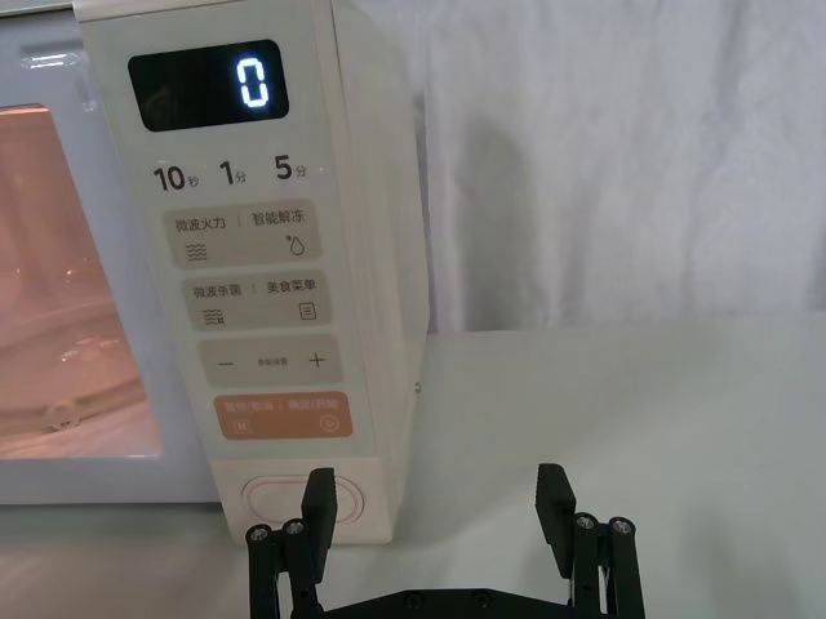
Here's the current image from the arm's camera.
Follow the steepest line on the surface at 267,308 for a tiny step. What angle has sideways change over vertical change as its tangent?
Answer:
about 1 deg
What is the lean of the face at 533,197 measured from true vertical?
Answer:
about 0 deg
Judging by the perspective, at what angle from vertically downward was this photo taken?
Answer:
about 68 deg
